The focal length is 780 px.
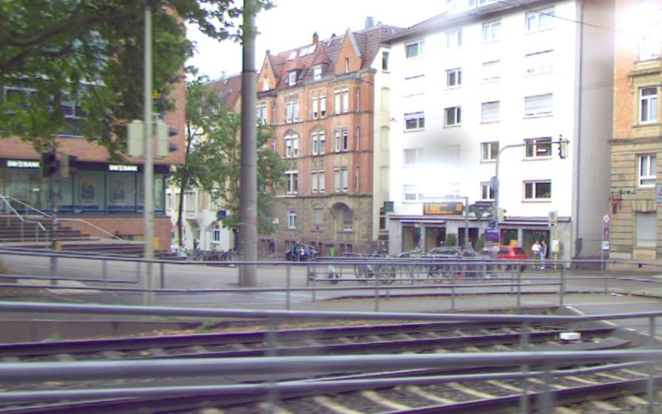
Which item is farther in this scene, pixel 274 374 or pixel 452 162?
pixel 452 162

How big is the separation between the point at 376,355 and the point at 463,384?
1.38m

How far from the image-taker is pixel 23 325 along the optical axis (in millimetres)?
10551

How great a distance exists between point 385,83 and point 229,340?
60208 mm

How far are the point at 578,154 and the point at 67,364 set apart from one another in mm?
48887

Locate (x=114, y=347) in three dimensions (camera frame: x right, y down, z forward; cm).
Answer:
(-282, 174, 996)

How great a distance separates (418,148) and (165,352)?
60.0 metres

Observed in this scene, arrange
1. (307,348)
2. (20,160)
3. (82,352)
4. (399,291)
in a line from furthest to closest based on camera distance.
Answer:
(20,160) > (399,291) > (307,348) > (82,352)

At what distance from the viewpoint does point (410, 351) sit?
428 inches

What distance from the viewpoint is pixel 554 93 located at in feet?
174

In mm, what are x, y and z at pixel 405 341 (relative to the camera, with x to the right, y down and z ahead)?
(1075, 1896, 11461)

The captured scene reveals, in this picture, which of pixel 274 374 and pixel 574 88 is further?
pixel 574 88

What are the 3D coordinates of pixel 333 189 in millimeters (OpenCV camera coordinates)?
(97, -1442, 70265)

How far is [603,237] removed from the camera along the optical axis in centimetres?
5049

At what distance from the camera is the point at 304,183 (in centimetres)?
7495

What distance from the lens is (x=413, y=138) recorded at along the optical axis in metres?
63.4

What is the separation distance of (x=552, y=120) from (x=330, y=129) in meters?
23.0

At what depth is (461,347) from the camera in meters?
11.2

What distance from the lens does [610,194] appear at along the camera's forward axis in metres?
49.1

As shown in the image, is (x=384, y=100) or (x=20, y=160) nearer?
(x=20, y=160)

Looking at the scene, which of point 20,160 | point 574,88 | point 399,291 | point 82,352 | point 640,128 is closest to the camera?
point 82,352

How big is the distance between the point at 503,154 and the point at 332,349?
47.8 m

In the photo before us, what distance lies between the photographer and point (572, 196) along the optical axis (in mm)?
52590
